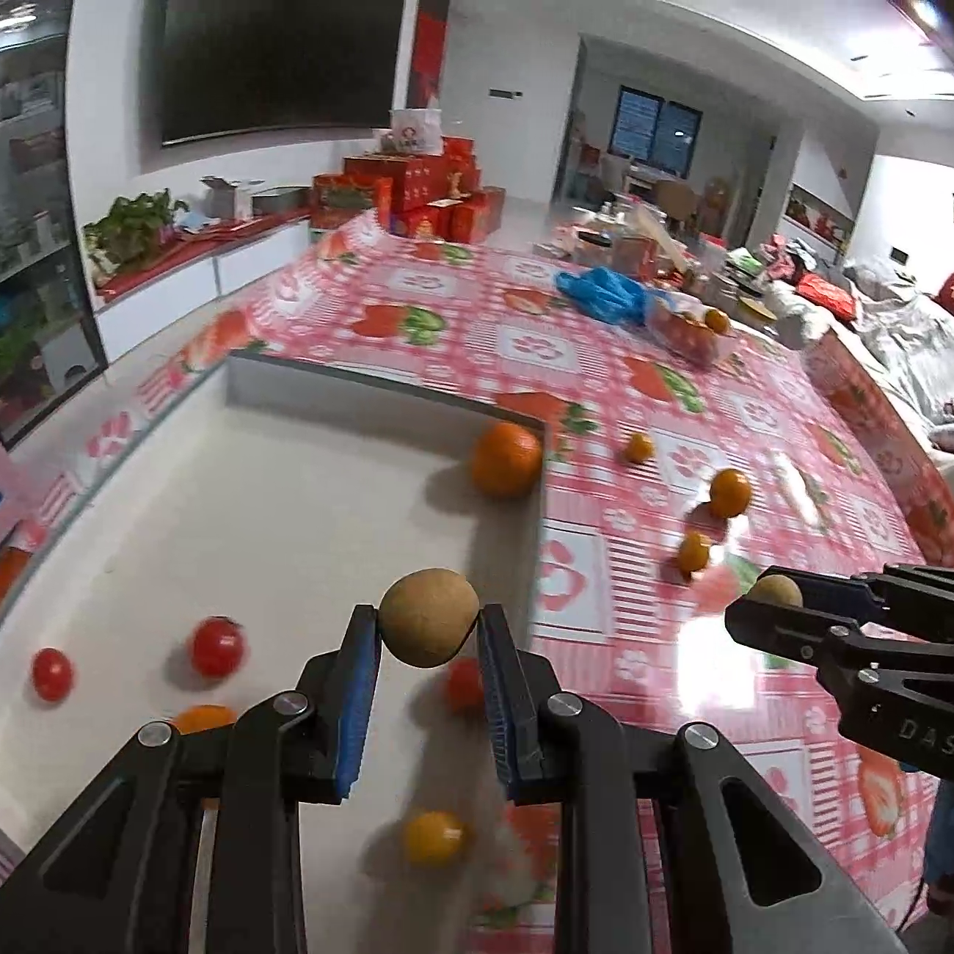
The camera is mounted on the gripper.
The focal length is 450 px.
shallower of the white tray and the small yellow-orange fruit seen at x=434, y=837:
The small yellow-orange fruit
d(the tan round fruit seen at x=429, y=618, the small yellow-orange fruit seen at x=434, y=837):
80 millimetres
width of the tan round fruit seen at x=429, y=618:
24 millimetres
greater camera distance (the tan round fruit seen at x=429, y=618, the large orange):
The large orange
